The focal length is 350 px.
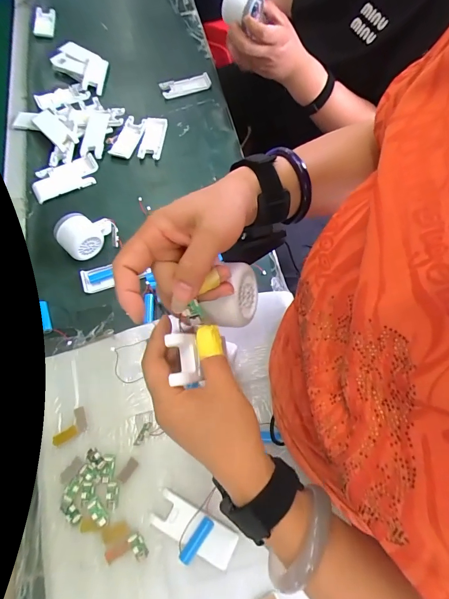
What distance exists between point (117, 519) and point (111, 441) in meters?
0.088

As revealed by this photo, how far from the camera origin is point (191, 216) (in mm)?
255

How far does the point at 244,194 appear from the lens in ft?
0.915

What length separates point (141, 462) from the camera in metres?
0.441

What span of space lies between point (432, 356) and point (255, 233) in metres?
0.196

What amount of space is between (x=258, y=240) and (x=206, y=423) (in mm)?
177

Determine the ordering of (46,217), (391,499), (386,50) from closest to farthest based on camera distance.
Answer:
(391,499) < (46,217) < (386,50)

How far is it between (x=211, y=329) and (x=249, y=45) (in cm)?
54.2

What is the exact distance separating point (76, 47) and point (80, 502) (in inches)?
34.48

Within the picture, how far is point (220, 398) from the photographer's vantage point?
26.5 cm

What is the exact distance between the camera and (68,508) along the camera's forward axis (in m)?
0.419

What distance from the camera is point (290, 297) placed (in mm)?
546

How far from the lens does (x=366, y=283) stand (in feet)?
0.666

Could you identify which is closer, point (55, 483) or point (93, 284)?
point (55, 483)

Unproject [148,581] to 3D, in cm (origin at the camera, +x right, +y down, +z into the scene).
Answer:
(-8.5, 31.6, 39.5)

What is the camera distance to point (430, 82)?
0.646 ft

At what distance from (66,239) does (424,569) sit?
0.553m

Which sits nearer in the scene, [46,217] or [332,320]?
[332,320]

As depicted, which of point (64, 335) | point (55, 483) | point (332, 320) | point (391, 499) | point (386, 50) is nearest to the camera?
point (391, 499)

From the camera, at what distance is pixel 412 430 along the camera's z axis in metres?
0.192

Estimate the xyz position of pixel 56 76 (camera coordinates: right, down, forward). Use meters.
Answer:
(-0.373, -0.495, 0.782)

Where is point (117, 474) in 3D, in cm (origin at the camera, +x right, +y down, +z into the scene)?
(-13.2, 21.6, 43.3)

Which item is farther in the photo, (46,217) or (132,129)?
(132,129)
